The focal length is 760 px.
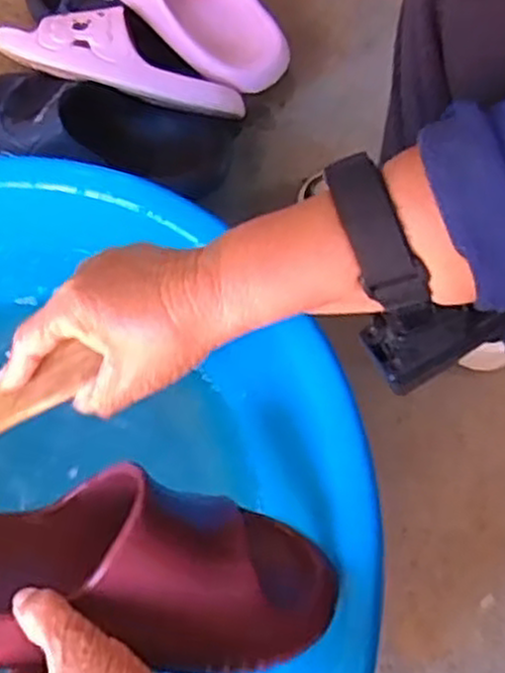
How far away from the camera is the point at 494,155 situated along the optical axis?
0.31 meters

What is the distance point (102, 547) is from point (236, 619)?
3.48 inches

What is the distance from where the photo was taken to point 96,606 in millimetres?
388

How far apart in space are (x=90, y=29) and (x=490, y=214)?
468 mm

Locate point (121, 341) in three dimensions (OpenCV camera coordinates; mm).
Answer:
(-61, 1, 351)

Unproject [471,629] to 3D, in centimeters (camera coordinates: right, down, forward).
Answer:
(14.9, 19.8, 61.1)

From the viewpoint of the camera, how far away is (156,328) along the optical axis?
13.64 inches

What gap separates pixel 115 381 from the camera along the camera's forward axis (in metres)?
0.36

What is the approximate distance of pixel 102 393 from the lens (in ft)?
1.22

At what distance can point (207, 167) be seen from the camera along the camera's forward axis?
68.1 cm

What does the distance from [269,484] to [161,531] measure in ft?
0.52

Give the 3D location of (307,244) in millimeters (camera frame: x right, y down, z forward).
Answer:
(23, -42, 335)

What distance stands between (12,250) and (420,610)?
395 mm

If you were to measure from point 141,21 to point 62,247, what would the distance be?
0.860ft

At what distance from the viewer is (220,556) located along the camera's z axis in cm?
41.2

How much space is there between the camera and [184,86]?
2.156 ft

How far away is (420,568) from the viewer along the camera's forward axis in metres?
0.62
